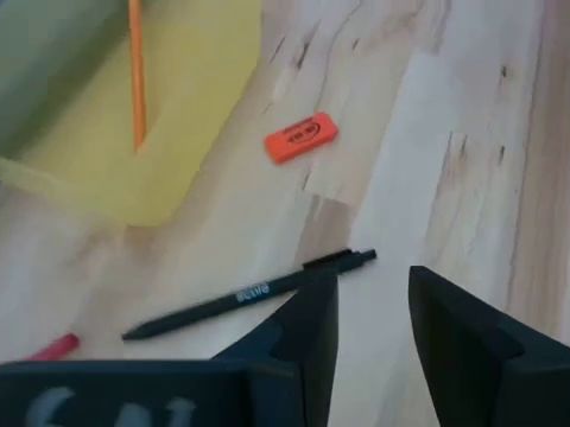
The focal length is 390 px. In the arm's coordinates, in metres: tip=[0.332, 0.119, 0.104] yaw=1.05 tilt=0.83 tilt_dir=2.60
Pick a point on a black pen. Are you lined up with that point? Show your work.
Black pen: pixel (249, 292)
Where the gripper would land if lowered straight down: (351, 345)
Error right in the picture: about -0.057 m
Error up in the picture: about 0.027 m
Picture right, in the arm's axes = (cos(yaw), sin(yaw)) = (cos(1.05), sin(1.05)) = (0.498, 0.867)
Picture up, in the arm's axes = (-sin(yaw), cos(yaw)) = (-0.867, 0.498)
Move = error right * picture right + error up * picture up = -0.057 * (0.498, 0.867) + 0.027 * (-0.867, 0.498) = (-0.052, -0.036) m
Target = tip + move = (0.332, 0.119) + (-0.052, -0.036) = (0.280, 0.083) m
Distance to move = sqrt((-0.052)^2 + (-0.036)^2) = 0.063 m
Lined up (within 0.02 m)? 0.063 >= 0.02, so no
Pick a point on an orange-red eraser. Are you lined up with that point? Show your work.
Orange-red eraser: pixel (301, 135)
Where the gripper would land if lowered straight down: (351, 345)
Error right in the picture: about -0.033 m
Error up in the picture: about 0.134 m
Picture right, in the arm's axes = (cos(yaw), sin(yaw)) = (cos(1.05), sin(1.05)) = (0.498, 0.867)
Picture up, in the arm's axes = (-sin(yaw), cos(yaw)) = (-0.867, 0.498)
Move = error right * picture right + error up * picture up = -0.033 * (0.498, 0.867) + 0.134 * (-0.867, 0.498) = (-0.133, 0.038) m
Target = tip + move = (0.332, 0.119) + (-0.133, 0.038) = (0.199, 0.157) m
Distance to move = sqrt((-0.133)^2 + 0.038^2) = 0.138 m
Lined up (within 0.02 m)? 0.138 >= 0.02, so no
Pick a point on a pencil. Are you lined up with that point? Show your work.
Pencil: pixel (137, 71)
Where the gripper would land if lowered straight down: (351, 345)
Error right in the picture: about -0.147 m
Error up in the picture: about 0.175 m
Picture right, in the arm's axes = (cos(yaw), sin(yaw)) = (cos(1.05), sin(1.05)) = (0.498, 0.867)
Picture up, in the arm's axes = (-sin(yaw), cos(yaw)) = (-0.867, 0.498)
Move = error right * picture right + error up * picture up = -0.147 * (0.498, 0.867) + 0.175 * (-0.867, 0.498) = (-0.225, -0.040) m
Target = tip + move = (0.332, 0.119) + (-0.225, -0.040) = (0.107, 0.079) m
Distance to move = sqrt((-0.225)^2 + (-0.040)^2) = 0.229 m
Lined up (within 0.02 m)? 0.229 >= 0.02, so no
